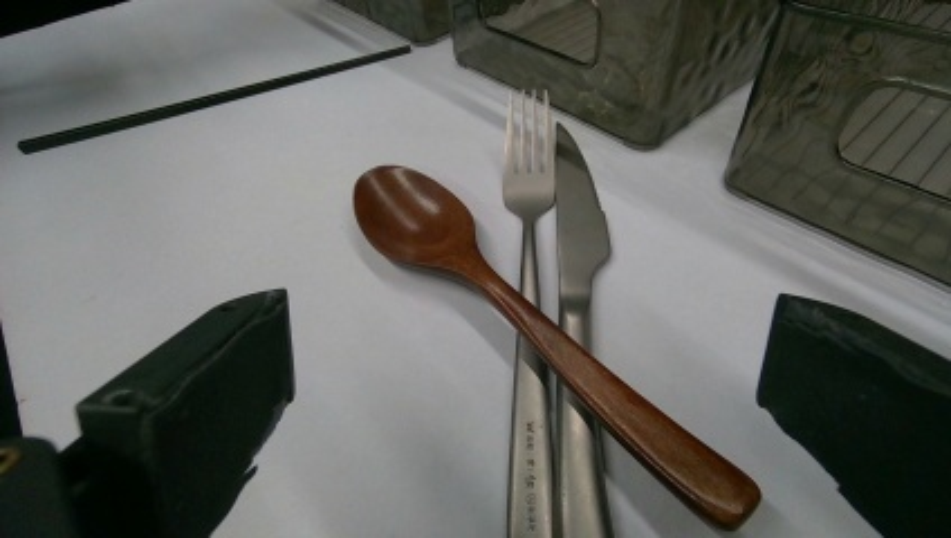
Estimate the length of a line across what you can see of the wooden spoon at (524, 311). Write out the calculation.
Actual size ≈ 17.4 cm
Endpoints: (360, 177), (757, 503)
Size in the image = sqrt((757 - 360)^2 + (503 - 177)^2) = 514 px
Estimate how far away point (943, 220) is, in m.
0.157
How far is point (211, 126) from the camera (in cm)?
28.9
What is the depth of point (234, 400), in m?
0.071
